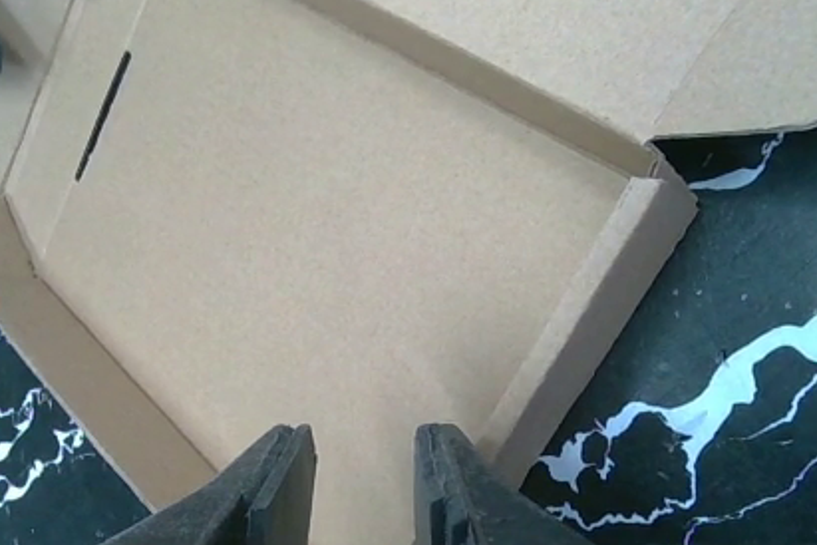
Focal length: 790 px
Which is it in the photo: is the thin brown corrugated-cardboard paper box @ x=305, y=156 up or down from the narrow slit @ x=124, y=64?
Answer:
Down.
Would you say my fingertips are to the right of the thin brown corrugated-cardboard paper box @ x=305, y=156? Write 1 for yes and 0 for no.
Answer:
1
Pretend the robot grabs the narrow slit @ x=124, y=64 and brings it to the thin brown corrugated-cardboard paper box @ x=305, y=156. Does the gripper carry it left or right in the frame?
Answer:
Right.
